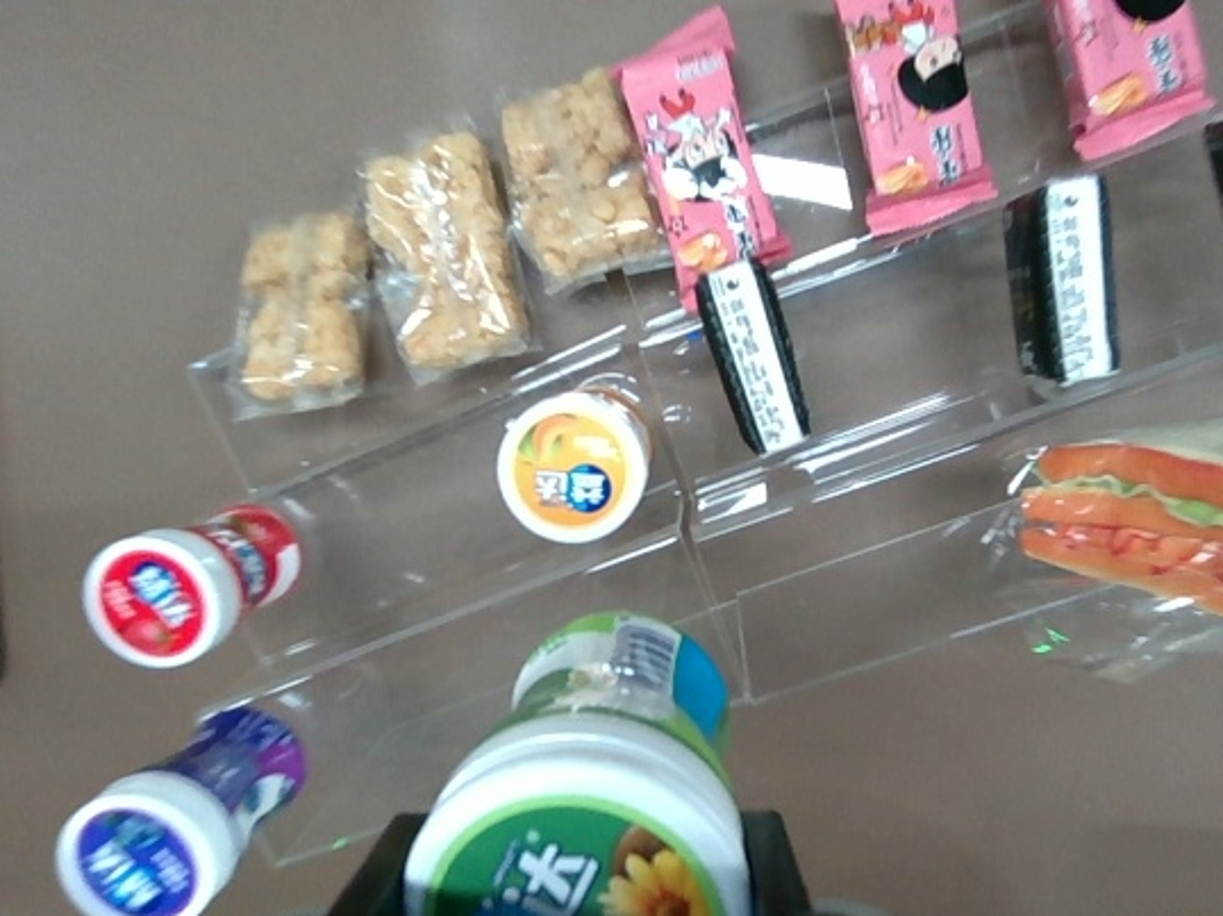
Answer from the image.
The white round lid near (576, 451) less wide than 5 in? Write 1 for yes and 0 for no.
1
